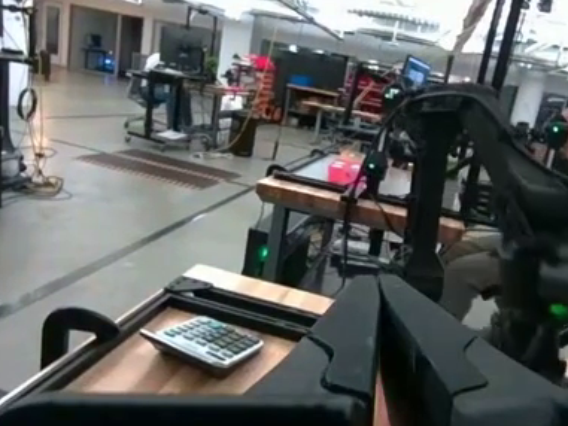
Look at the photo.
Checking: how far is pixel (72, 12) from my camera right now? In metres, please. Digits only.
5.828
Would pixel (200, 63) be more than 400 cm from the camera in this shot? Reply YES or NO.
YES
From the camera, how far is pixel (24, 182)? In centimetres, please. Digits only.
412.3
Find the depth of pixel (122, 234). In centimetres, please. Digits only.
353.8
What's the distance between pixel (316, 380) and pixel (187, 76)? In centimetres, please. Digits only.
575.2
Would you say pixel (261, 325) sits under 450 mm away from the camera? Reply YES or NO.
NO
